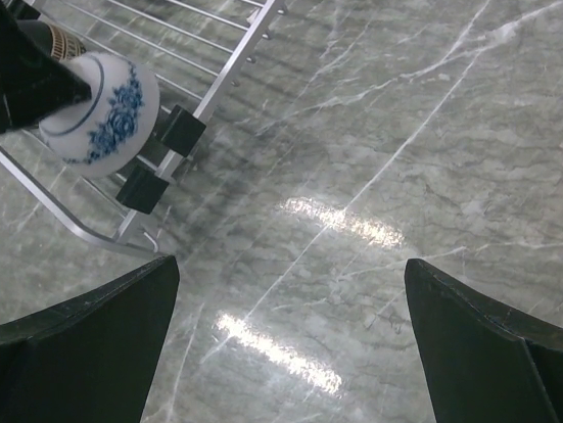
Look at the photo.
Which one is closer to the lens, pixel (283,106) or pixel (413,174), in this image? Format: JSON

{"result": "pixel (413,174)"}

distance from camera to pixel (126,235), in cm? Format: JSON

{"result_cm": 31.1}

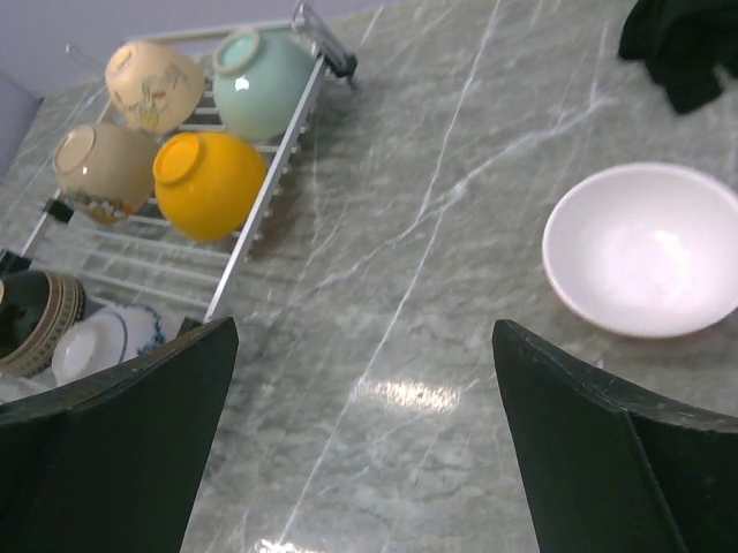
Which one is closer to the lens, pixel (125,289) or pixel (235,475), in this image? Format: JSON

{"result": "pixel (235,475)"}

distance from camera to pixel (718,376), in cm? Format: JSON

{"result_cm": 28.4}

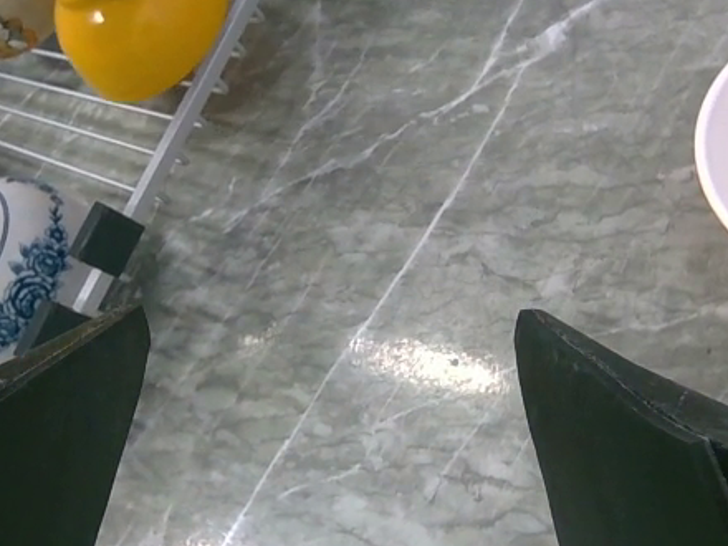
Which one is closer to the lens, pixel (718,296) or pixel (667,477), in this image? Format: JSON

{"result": "pixel (667,477)"}

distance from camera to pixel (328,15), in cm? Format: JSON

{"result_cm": 41.0}

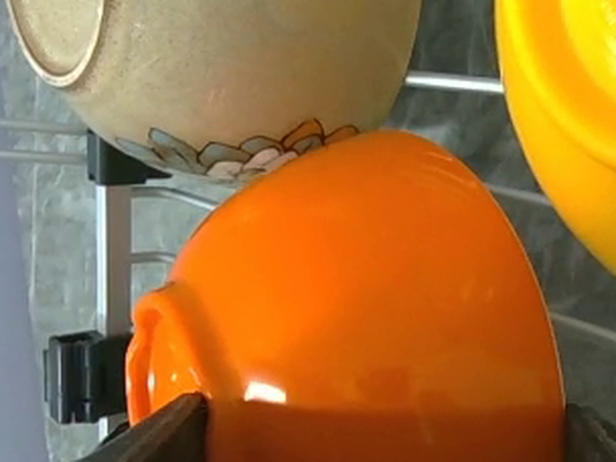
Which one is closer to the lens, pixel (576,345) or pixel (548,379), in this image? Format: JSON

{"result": "pixel (548,379)"}

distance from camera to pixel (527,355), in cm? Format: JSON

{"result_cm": 13.6}

